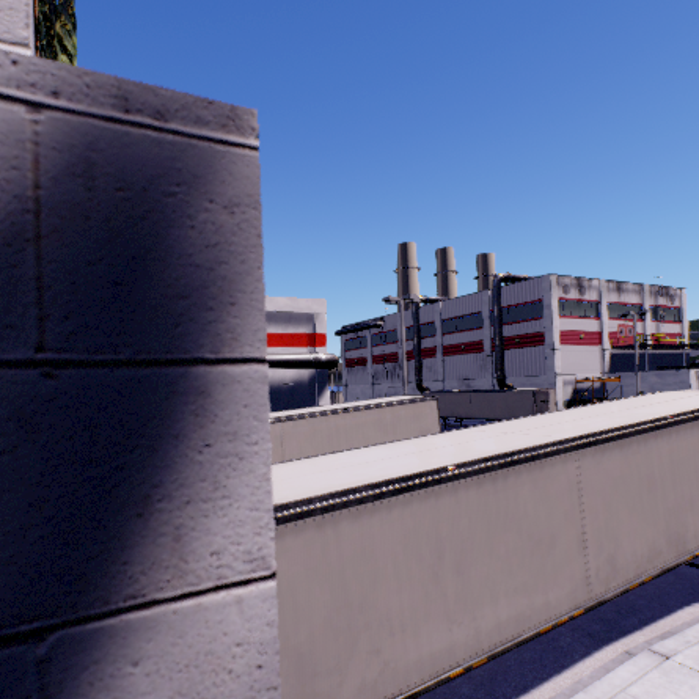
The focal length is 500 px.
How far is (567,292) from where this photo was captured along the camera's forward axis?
2079 inches

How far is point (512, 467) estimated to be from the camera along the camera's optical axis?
7.54 metres

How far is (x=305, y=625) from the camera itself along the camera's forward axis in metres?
5.59

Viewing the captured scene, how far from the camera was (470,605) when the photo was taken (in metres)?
6.89

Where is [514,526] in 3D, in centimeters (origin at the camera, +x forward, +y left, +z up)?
(746, -244, -266)

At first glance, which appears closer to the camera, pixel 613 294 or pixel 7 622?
pixel 7 622

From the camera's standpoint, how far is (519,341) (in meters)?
54.4

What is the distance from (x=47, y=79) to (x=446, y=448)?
8459 mm

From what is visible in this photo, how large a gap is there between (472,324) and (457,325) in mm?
2347

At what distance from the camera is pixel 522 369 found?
2131 inches

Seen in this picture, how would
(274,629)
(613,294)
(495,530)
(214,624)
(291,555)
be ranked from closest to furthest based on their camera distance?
(214,624) → (274,629) → (291,555) → (495,530) → (613,294)

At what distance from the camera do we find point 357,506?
6091 mm

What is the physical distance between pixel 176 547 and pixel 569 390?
56.1 m

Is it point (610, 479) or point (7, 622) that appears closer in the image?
point (7, 622)

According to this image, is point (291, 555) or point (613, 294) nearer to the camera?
point (291, 555)

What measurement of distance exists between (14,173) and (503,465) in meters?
7.70

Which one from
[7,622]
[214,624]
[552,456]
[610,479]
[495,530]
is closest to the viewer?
[7,622]

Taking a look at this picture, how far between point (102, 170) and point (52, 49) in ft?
8.17

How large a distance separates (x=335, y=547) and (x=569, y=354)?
2026 inches

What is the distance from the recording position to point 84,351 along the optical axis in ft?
1.33

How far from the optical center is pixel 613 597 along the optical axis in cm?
849

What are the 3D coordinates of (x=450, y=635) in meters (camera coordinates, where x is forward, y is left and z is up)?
(6.66, -1.35, -3.88)

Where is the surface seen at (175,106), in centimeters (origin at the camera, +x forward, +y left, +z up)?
(47, 16, 22)
